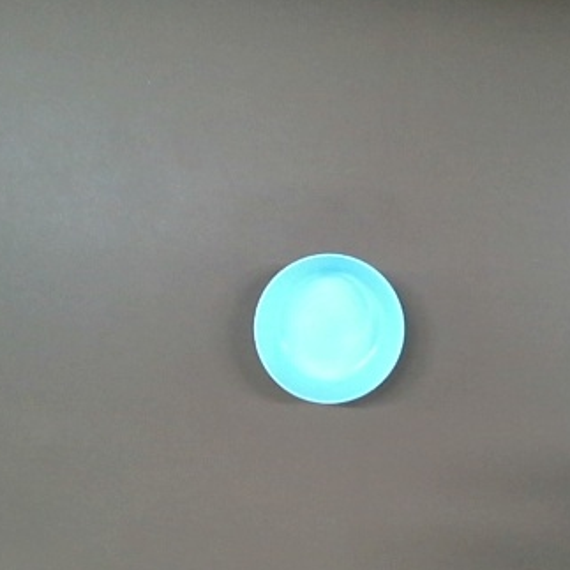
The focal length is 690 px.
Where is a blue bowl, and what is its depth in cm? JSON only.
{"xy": [330, 329], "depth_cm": 58.6}
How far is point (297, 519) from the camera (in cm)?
60.4
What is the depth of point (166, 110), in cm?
57.5
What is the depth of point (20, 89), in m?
0.575
